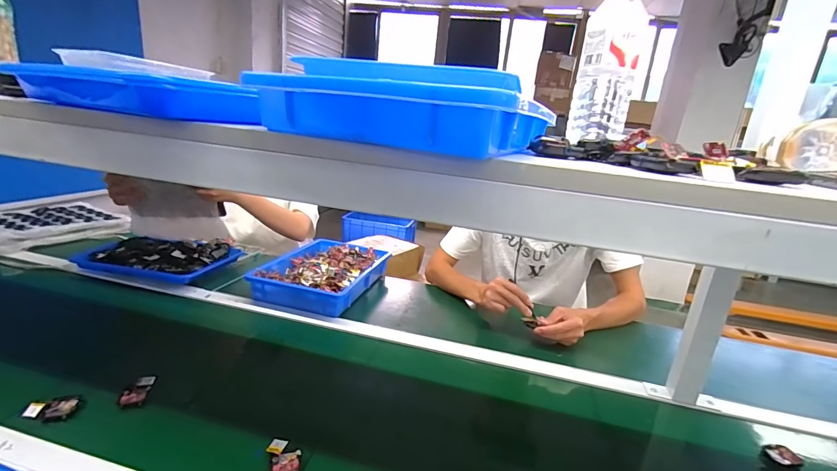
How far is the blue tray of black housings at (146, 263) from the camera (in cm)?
104.2
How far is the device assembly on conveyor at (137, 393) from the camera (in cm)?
59.7
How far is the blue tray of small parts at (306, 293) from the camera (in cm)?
104.6
